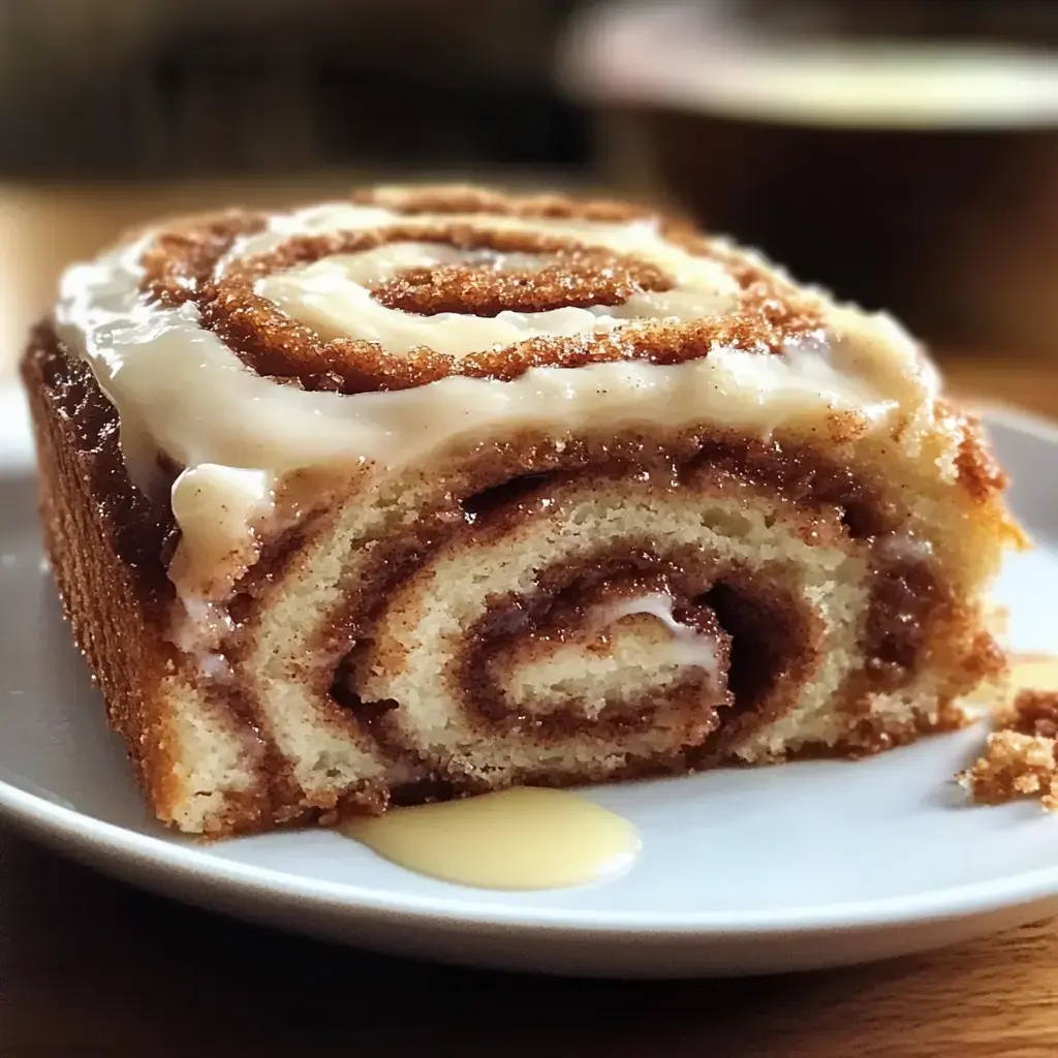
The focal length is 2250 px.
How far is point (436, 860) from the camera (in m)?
0.24
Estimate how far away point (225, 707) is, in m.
0.24
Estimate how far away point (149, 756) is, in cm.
24.3
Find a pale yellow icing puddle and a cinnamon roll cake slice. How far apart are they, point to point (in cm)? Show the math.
Pale yellow icing puddle: pixel (504, 840), depth ≈ 24.1 cm
Cinnamon roll cake slice: pixel (496, 505), depth ≈ 25.1 cm
Difference across the image ≈ 3.6 cm
Depth difference = 25.1 − 24.1 = 1.0 cm
Total distance = √(difference across the image² + depth difference²) = √(3.6² + 1.0²) = 3.7 cm
